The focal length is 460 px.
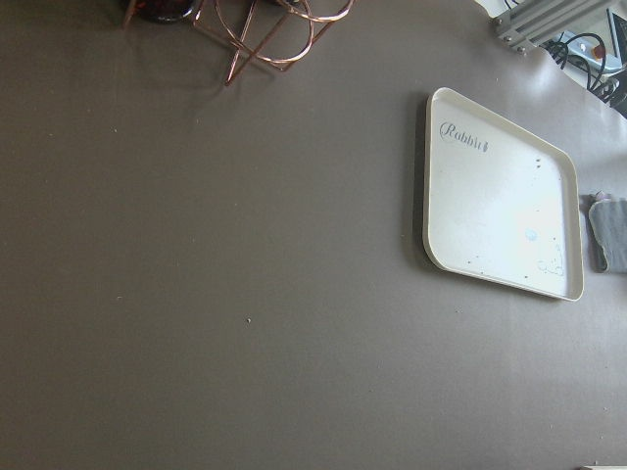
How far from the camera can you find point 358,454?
1.308 feet

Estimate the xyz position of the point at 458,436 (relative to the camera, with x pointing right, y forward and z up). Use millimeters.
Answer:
(149, 469, -205)

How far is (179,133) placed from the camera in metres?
0.360

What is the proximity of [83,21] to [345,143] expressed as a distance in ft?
0.794

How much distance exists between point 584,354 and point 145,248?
0.594m

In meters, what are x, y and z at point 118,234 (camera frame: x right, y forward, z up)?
(-0.138, 0.322, 0.002)

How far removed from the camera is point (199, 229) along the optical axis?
1.166ft

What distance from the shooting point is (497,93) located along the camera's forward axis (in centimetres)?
61.5

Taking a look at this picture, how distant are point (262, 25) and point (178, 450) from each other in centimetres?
36.3

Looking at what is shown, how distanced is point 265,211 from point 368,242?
0.115 meters

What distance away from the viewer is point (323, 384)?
1.286ft

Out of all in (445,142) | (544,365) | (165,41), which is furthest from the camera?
(544,365)

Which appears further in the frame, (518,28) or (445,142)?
(518,28)

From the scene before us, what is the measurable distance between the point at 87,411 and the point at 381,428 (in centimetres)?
25.0

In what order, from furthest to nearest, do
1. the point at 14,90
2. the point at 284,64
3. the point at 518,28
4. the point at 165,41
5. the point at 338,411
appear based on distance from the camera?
1. the point at 518,28
2. the point at 284,64
3. the point at 338,411
4. the point at 165,41
5. the point at 14,90

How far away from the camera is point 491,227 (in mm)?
554

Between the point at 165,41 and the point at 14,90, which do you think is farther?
the point at 165,41

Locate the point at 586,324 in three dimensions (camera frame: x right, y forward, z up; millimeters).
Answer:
(383, 639, -122)

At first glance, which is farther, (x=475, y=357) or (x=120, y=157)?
(x=475, y=357)

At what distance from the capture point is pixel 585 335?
0.634 m

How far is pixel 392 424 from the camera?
0.425m

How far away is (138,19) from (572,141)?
0.644 m

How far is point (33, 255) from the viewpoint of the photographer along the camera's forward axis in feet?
0.959
